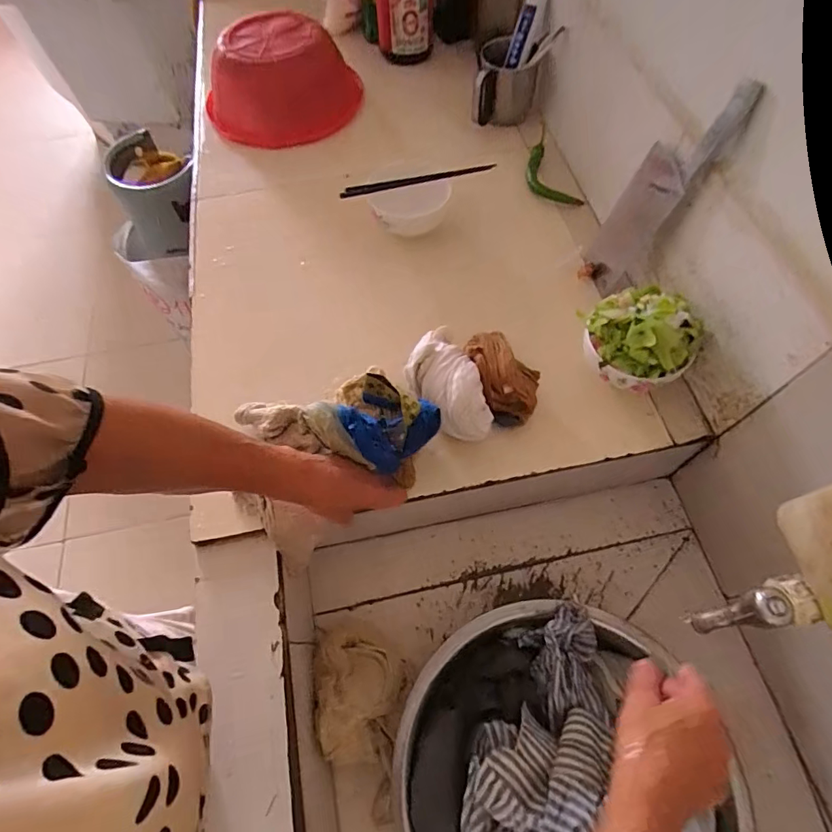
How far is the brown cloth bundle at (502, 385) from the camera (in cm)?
61.2
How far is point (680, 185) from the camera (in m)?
0.584
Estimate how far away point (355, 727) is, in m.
0.523
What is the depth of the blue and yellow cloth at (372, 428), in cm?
54.7
